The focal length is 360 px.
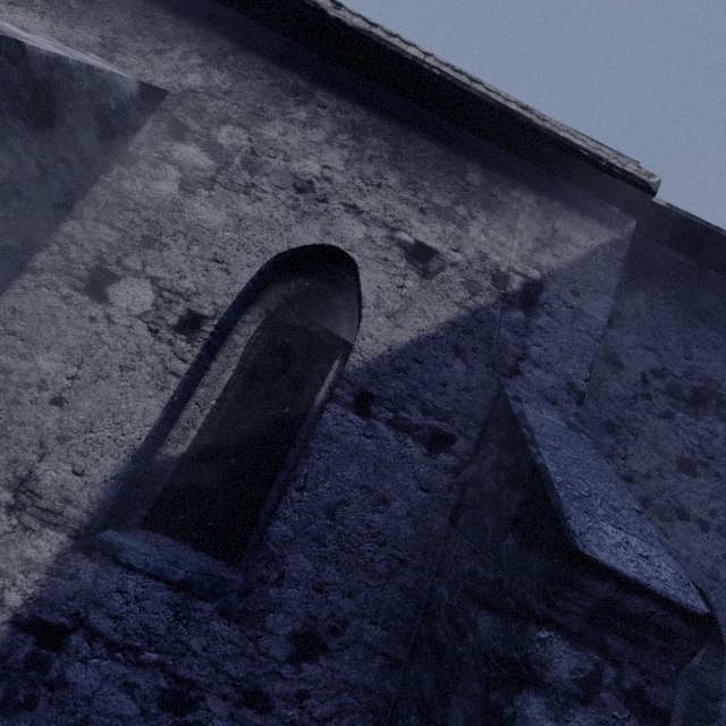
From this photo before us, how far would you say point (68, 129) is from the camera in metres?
2.51

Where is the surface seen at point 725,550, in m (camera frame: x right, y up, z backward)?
(3.29, -1.70, -3.29)

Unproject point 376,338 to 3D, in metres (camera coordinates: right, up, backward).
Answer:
(0.10, 0.20, -2.92)

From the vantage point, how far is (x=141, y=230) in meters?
2.86

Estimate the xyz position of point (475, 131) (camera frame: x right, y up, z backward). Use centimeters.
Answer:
(108, 222, -347)

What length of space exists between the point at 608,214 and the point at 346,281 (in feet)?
8.62

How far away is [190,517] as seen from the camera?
2.77 meters

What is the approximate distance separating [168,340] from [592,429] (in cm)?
373

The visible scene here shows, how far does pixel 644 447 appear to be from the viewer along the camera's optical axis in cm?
341

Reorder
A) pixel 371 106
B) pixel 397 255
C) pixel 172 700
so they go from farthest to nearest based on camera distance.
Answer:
pixel 371 106
pixel 397 255
pixel 172 700

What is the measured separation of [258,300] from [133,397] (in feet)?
4.07

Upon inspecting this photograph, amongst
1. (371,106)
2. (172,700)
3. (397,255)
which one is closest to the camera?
(172,700)

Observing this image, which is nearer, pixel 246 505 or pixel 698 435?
pixel 246 505

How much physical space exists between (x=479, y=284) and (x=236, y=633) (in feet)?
10.3

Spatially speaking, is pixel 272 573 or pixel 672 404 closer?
pixel 272 573

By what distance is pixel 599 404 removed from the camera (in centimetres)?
345

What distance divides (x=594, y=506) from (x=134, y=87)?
4.25 m

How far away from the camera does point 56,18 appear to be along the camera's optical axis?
3184mm

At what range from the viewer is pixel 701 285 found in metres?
3.91

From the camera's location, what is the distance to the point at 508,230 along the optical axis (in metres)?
3.32

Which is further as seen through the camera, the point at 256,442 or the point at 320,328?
the point at 320,328

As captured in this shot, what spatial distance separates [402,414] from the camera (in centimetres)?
281

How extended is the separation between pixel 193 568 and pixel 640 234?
5.33 m
